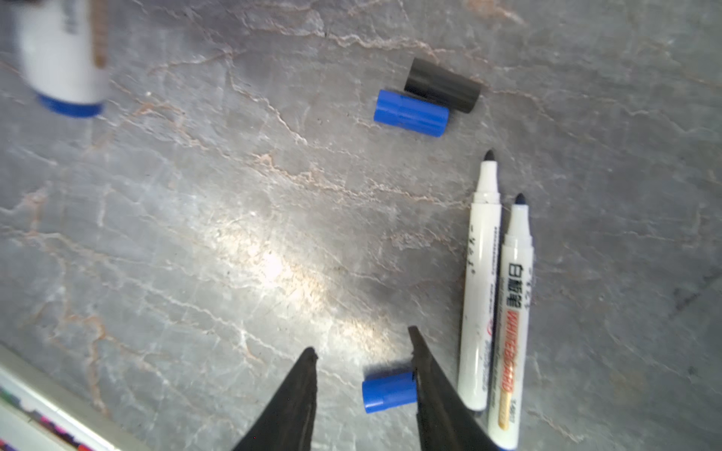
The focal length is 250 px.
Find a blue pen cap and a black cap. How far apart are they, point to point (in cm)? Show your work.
Blue pen cap: at (386, 391), depth ≈ 13.4 cm
Black cap: at (441, 85), depth ≈ 11.6 cm
Offset in the image plane ≈ 14.5 cm
Depth offset = 13.4 − 11.6 = 1.8 cm
Straight-line distance = √(offset in the image plane² + depth offset²) = √(14.5² + 1.8²) = 14.6 cm
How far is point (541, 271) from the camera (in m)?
0.134
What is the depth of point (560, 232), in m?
0.132
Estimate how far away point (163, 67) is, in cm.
13.2
